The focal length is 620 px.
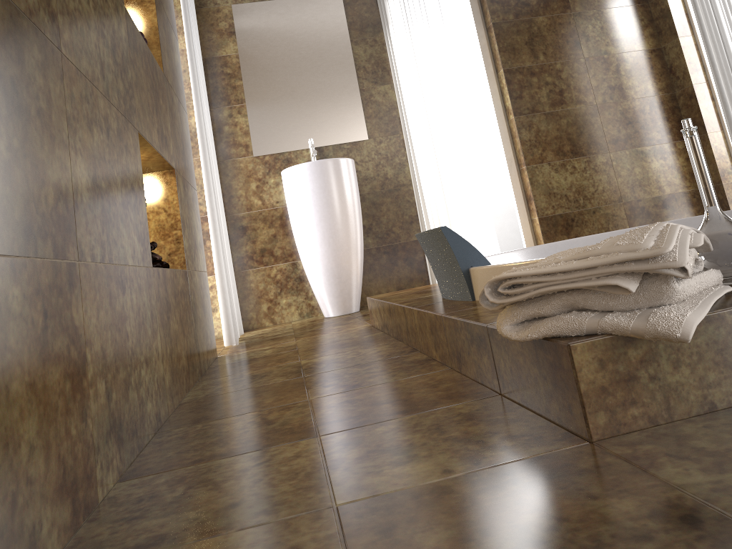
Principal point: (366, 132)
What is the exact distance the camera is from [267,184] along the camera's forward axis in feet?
13.1

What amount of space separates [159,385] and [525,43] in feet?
12.0

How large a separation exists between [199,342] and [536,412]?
1484mm

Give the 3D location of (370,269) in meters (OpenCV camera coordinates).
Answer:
(0.03, 0.88, 3.97)

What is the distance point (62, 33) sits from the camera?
108cm

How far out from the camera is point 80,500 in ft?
2.76

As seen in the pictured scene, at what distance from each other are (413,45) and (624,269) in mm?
3618

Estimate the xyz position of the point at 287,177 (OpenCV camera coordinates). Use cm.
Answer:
(-47, 27, 369)

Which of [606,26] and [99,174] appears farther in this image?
[606,26]

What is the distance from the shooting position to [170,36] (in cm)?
263

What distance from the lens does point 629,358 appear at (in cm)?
82

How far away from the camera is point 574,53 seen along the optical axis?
4513 mm

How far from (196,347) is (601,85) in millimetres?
3488

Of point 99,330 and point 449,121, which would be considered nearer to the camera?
point 99,330

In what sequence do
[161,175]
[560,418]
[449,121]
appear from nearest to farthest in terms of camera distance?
[560,418] < [161,175] < [449,121]

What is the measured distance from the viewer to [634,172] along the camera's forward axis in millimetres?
4363

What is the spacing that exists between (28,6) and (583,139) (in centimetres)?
401

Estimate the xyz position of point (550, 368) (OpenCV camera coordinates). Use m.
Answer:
(0.26, 0.34, 0.88)

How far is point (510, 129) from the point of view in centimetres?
444

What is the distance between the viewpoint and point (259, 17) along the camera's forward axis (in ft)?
13.9

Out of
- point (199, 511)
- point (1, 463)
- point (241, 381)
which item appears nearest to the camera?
point (1, 463)

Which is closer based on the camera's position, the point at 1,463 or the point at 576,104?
the point at 1,463

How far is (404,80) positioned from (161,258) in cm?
267
